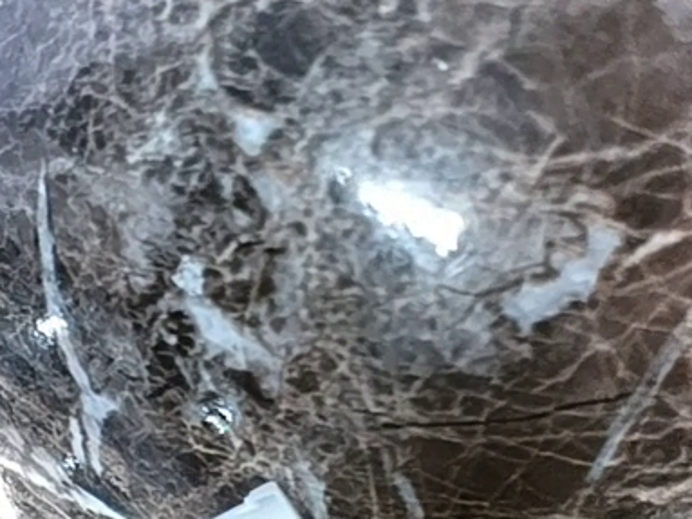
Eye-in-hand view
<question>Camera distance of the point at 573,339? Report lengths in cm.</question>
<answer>6.3 centimeters</answer>
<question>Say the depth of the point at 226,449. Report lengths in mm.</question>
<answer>97 millimeters</answer>
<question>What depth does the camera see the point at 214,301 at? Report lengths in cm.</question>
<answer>8.3 centimeters</answer>
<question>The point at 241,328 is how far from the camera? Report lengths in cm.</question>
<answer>8.3 centimeters</answer>
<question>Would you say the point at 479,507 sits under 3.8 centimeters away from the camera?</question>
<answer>no</answer>
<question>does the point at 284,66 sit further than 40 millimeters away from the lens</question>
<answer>yes</answer>
